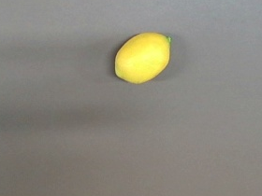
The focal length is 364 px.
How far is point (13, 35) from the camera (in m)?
0.544
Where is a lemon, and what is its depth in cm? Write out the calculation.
Pixel: (141, 58)
Opposite edges: (115, 57), (169, 57)
Size in the image = 169 - 115 = 54 px
Actual size ≈ 7.6 cm
Distance = focal length · actual size / size in the image = 364 · 7.6 / 54 = 51.2 cm
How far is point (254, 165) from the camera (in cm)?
59.7
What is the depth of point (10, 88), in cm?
56.7
